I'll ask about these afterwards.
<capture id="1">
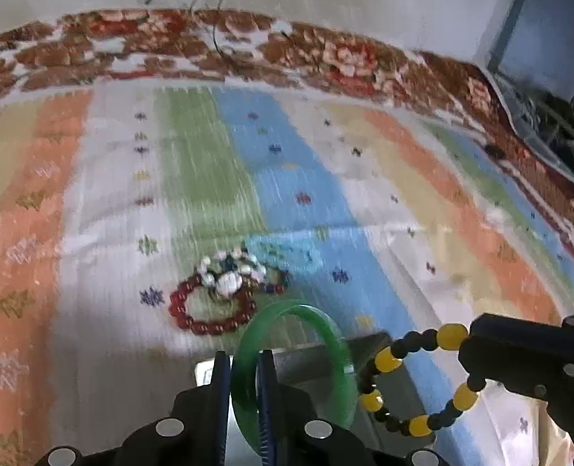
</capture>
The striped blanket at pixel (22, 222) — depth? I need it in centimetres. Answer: 29.3
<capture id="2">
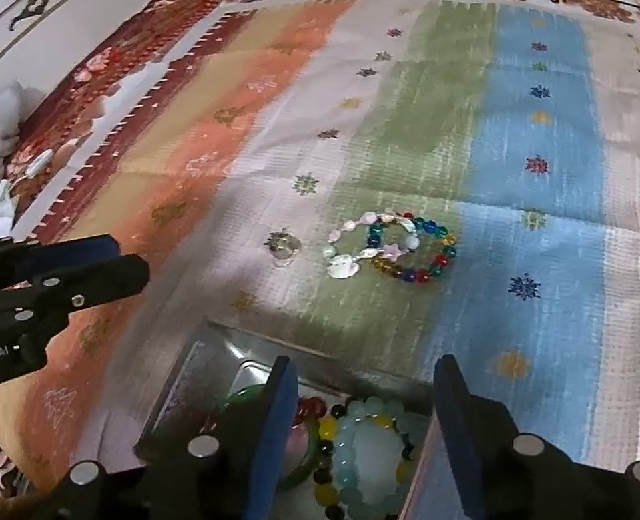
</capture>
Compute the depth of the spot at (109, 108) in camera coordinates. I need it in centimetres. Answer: 56.6
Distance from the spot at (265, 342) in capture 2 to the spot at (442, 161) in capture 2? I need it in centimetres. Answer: 21.7
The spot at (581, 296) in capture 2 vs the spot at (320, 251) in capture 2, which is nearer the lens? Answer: spot at (581, 296) in capture 2
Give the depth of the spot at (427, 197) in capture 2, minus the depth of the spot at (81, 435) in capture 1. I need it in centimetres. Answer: 13.9
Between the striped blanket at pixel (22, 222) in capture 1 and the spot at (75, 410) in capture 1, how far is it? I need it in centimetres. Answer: 22.1
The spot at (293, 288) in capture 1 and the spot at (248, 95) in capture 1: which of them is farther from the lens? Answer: spot at (248, 95) in capture 1
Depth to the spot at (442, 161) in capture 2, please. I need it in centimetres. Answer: 33.0
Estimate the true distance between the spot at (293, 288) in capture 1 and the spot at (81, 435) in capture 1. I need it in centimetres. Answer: 22.9
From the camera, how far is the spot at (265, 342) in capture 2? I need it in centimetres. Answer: 21.6
